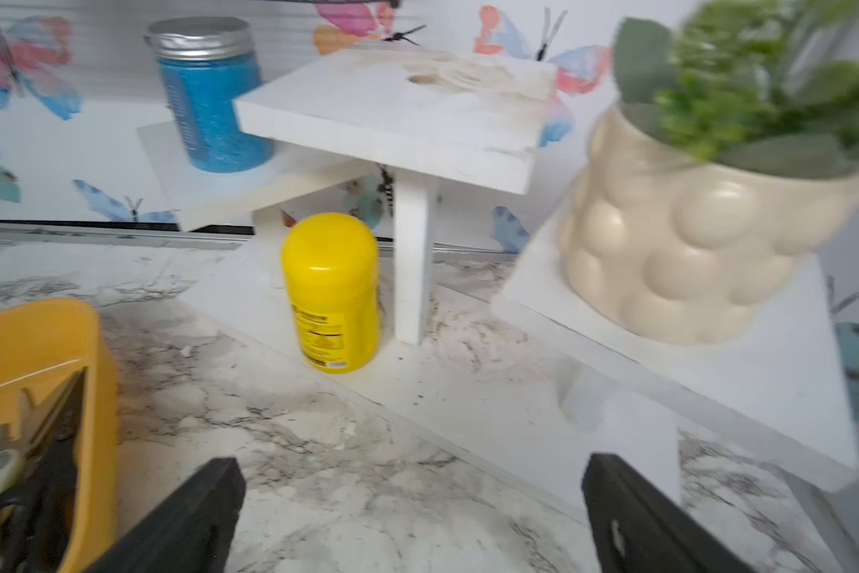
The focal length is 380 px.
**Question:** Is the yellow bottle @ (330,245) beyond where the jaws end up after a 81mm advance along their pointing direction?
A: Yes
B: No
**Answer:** A

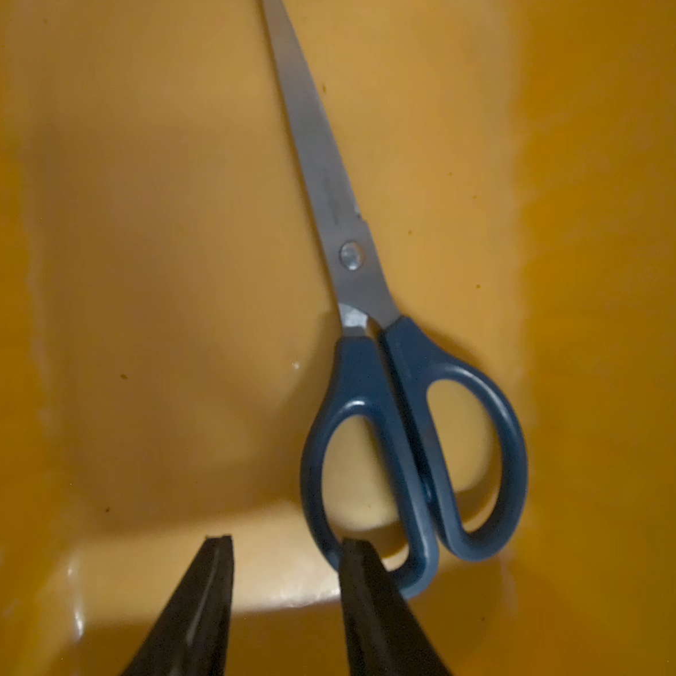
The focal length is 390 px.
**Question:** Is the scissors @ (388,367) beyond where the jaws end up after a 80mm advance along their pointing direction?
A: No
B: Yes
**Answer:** A

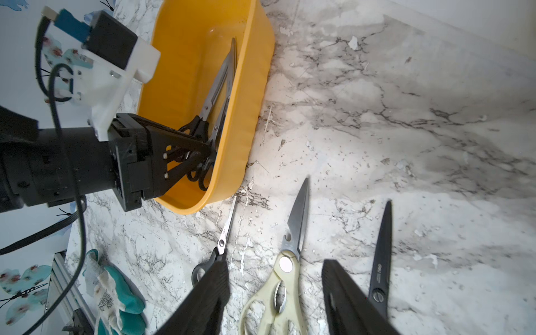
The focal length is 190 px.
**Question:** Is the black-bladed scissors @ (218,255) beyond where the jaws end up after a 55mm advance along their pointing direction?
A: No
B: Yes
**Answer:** B

